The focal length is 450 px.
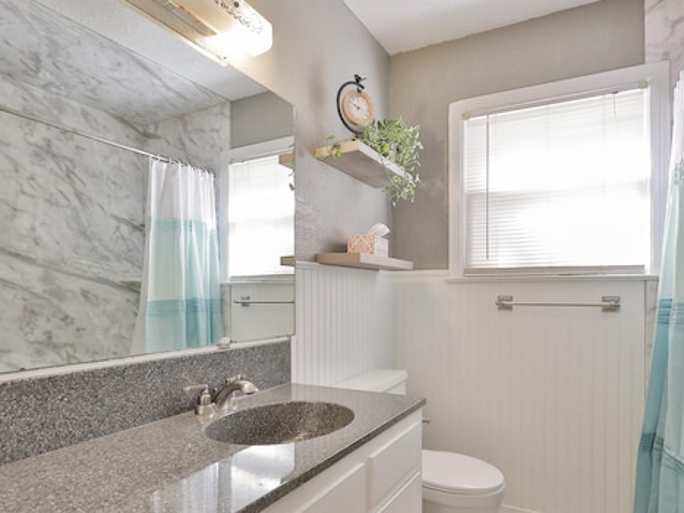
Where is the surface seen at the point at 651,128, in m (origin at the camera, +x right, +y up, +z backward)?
(1.43, 0.59, -2.11)

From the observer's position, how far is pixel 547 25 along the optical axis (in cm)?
238

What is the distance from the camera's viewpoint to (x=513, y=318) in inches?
91.5

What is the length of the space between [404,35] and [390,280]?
1364 mm

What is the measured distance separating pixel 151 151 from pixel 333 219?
3.18 feet

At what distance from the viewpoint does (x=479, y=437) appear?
2370 mm

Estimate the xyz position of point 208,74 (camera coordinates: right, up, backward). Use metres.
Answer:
(-0.43, 0.58, -1.48)

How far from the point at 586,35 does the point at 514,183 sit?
782 mm

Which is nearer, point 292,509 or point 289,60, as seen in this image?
point 292,509

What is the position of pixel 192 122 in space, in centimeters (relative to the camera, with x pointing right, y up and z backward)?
(-46, 41, -141)

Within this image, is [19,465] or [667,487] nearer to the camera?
[19,465]

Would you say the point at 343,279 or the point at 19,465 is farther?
the point at 343,279

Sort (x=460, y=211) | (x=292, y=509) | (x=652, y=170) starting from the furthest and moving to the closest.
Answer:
1. (x=460, y=211)
2. (x=652, y=170)
3. (x=292, y=509)

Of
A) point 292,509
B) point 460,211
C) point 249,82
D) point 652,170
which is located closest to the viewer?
point 292,509

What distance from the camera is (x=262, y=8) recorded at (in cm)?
174

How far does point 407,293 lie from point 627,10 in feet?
5.75

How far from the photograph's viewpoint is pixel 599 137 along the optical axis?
2216 mm

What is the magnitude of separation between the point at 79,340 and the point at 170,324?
0.88 ft

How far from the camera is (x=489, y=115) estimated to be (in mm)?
2463

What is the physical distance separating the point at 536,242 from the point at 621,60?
3.09 feet

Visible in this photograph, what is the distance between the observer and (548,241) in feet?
7.51

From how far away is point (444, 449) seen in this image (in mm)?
2450

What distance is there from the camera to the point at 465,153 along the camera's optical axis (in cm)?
253
